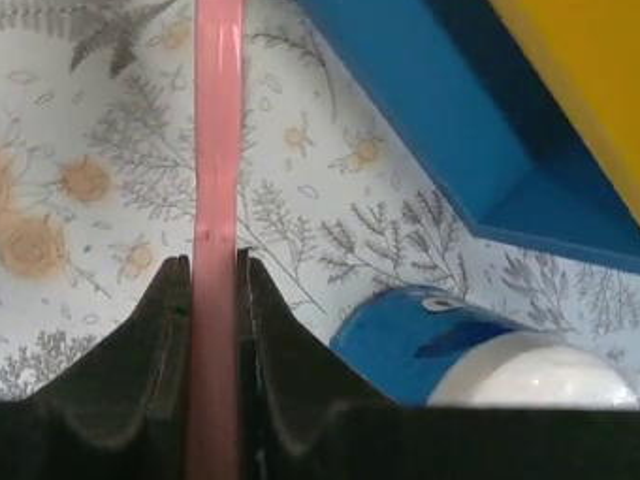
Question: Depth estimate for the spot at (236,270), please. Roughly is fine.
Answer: 12 cm

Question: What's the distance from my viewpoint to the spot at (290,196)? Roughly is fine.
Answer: 38 cm

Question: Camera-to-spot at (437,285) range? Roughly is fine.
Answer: 43 cm

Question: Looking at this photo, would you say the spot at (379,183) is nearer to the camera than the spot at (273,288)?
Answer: no

